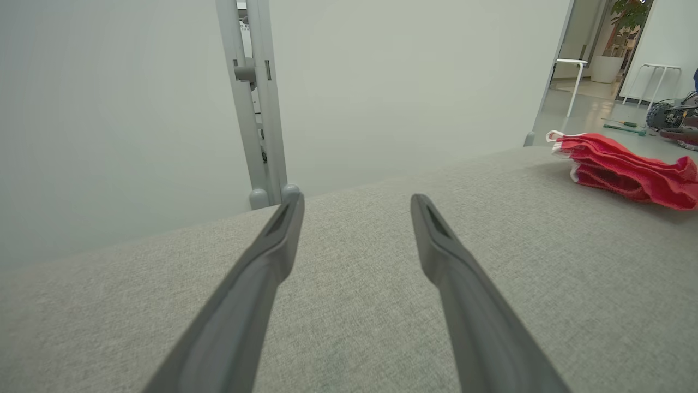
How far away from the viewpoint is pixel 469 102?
0.75m

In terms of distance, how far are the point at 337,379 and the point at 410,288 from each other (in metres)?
0.08

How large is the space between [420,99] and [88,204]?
725mm

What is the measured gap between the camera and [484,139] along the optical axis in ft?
2.81

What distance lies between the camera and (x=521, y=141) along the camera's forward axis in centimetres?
95.1

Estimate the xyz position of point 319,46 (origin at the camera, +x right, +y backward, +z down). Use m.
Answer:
(-0.058, -0.513, -0.273)

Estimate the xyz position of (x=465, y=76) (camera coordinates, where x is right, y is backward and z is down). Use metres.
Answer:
(0.309, -0.706, -0.296)

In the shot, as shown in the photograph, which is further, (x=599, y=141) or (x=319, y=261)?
(x=599, y=141)

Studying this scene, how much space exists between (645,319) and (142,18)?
658 mm

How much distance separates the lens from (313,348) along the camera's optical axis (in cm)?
14.9

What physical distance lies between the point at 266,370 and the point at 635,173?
401mm

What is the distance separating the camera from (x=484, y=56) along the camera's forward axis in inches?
27.92

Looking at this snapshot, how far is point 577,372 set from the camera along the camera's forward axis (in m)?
0.14

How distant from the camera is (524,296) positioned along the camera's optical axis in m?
0.18

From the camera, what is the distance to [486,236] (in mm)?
241

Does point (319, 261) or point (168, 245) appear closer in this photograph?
point (319, 261)

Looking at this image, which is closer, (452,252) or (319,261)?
(452,252)
